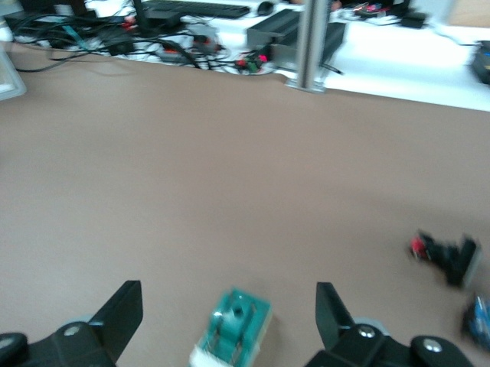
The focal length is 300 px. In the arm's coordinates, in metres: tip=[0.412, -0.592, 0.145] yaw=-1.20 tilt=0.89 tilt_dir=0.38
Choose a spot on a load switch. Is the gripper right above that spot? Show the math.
Load switch: pixel (233, 332)
Spot straight below the gripper: (238, 362)
Gap right in the image ≈ -0.004 m
Gap up in the image ≈ 0.020 m
Image right, in the arm's axes = (cos(yaw), sin(yaw)) = (cos(-1.20), sin(-1.20)) = (0.362, -0.932)
Image up, in the arm's axes = (-sin(yaw), cos(yaw)) = (0.932, 0.362)
Move = gap right × image right + gap up × image up = -0.004 × (0.362, -0.932) + 0.020 × (0.932, 0.362) = (0.017, 0.011) m
Goal = tip + move = (0.412, -0.592) + (0.017, 0.011) = (0.429, -0.581) m
Distance to move = √(0.017² + 0.011²) = 0.02025 m
Lined up (within 0.02 m)? 0.02025 ≥ 0.02, so no
